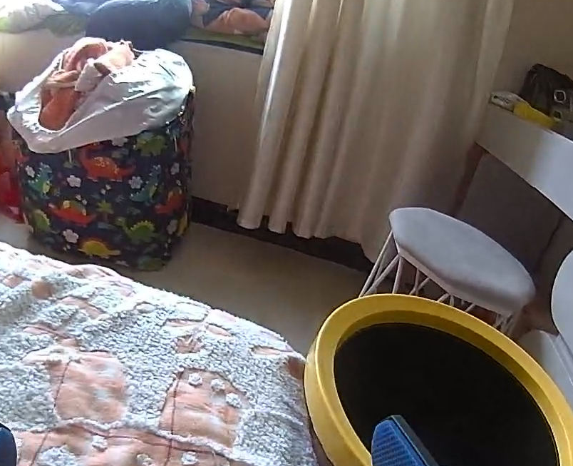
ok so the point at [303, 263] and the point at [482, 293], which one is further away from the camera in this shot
When the point at [303, 263] and the point at [482, 293] are compared by camera distance, the farther is the point at [303, 263].

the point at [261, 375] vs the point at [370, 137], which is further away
From the camera's viewpoint, the farther of the point at [261, 375] and the point at [370, 137] is the point at [370, 137].

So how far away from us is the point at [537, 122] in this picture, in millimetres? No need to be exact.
The picture puts the point at [537, 122] at a depth of 1083 mm.

